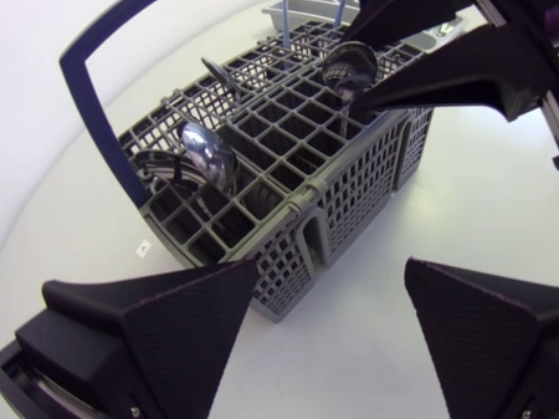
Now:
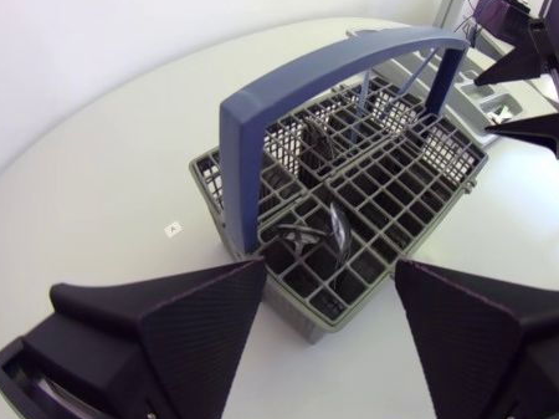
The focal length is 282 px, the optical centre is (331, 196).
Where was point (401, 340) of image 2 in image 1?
hidden
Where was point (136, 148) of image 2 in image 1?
[94, 191]
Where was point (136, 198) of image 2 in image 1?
[104, 234]
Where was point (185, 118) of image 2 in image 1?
hidden
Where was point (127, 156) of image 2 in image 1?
[89, 201]
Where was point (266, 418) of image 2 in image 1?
[293, 416]
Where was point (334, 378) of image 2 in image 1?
[354, 345]
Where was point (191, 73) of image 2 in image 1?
[129, 106]
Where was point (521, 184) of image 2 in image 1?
hidden
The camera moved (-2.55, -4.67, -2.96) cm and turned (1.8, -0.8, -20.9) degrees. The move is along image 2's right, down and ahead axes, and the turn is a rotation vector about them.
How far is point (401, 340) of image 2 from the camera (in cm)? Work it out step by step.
Same point in image 1: hidden, so can't triangulate
Depth: about 24.3 cm
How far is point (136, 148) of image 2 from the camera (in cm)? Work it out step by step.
Same point in image 1: (94, 191)
Lens distortion: too large to triangulate
Depth: about 32.7 cm
